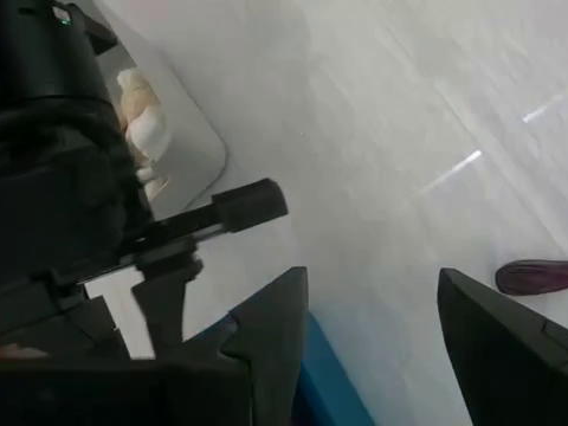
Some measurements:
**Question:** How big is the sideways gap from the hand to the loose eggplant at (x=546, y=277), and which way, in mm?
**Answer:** 125 millimeters to the right.

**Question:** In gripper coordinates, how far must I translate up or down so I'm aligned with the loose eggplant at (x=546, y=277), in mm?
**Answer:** 71 millimeters down.

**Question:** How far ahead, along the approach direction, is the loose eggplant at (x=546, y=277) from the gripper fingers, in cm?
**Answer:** About 12.6 centimeters.

